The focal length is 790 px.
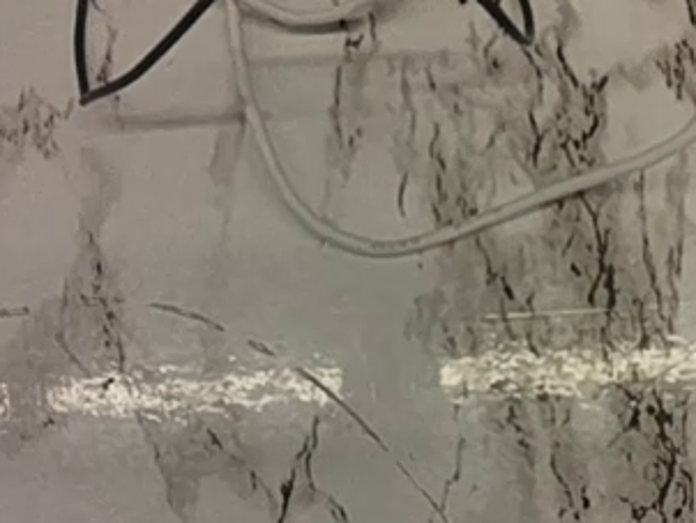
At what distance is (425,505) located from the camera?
0.14 m

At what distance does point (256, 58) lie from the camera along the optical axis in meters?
0.15

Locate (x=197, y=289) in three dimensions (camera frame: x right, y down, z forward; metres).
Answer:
(-0.028, 0.005, 0.145)

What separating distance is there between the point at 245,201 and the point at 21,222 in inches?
1.80

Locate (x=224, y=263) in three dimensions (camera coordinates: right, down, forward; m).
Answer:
(-0.023, 0.000, 0.145)

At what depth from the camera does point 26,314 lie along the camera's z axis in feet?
0.48

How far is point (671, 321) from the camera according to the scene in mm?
139

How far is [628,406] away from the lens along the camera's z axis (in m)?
0.14

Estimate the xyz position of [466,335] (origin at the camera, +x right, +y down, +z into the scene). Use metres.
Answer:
(0.021, 0.013, 0.141)

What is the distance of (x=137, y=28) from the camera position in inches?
6.02

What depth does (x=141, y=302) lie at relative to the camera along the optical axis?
0.476 ft

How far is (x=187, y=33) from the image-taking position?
0.499 ft

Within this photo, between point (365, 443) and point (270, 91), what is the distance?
68 millimetres

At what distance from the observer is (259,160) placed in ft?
0.48

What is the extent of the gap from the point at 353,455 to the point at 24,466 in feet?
0.21

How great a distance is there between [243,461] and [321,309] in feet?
0.10

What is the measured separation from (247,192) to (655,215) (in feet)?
0.25

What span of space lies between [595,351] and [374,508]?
4.9 centimetres
